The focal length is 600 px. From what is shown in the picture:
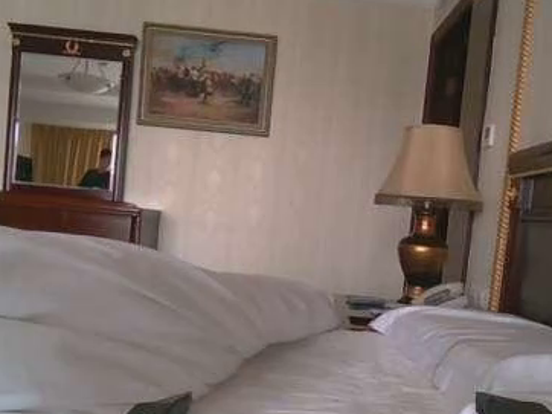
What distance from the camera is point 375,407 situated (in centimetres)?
102.6

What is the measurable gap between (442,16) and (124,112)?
191.1 cm

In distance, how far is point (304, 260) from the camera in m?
3.628

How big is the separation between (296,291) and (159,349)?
57.6cm

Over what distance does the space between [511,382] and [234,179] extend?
108.68 inches

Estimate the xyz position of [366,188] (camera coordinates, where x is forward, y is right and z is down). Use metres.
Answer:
(3.638, 0.553, -0.105)

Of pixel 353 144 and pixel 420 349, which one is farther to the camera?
pixel 353 144

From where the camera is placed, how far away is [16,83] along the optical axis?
3620 millimetres

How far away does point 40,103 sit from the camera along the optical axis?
11.908 feet

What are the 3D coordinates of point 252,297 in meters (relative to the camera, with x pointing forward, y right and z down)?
(1.050, -0.041, 0.160)

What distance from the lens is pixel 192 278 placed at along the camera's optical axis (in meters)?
0.881

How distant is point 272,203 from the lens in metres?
3.642

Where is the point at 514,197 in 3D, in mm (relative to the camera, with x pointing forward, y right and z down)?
(1870, 758, -28)

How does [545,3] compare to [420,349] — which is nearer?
[420,349]

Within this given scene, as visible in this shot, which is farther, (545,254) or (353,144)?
(353,144)

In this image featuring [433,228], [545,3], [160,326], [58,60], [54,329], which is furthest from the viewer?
[58,60]

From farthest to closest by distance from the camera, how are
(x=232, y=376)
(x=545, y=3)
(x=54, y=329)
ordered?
(x=545, y=3)
(x=232, y=376)
(x=54, y=329)

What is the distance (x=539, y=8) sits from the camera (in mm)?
2041

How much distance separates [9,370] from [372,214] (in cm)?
318.6

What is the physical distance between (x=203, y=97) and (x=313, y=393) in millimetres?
2794

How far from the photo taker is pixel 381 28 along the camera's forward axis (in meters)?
3.659

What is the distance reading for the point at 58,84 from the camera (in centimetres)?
362.9

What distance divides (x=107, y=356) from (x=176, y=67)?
3143 millimetres
